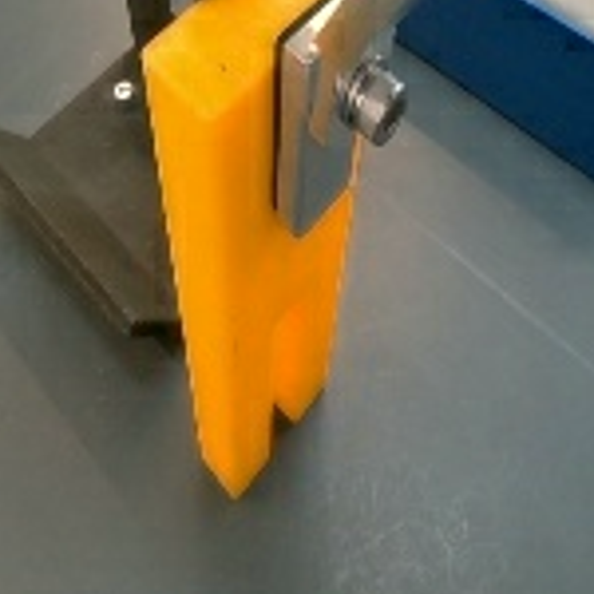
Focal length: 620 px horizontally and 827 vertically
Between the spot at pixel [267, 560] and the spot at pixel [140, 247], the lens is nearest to the spot at pixel [267, 560].
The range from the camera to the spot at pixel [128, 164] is 29.2 cm.
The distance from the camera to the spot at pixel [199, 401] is 21.2 cm.
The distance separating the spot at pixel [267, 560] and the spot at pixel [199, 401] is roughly 5.2 cm.
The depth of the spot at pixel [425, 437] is 24.8 cm.
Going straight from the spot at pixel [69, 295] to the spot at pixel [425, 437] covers 15.9 cm.
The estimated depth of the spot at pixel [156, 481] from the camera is 23.6 cm.
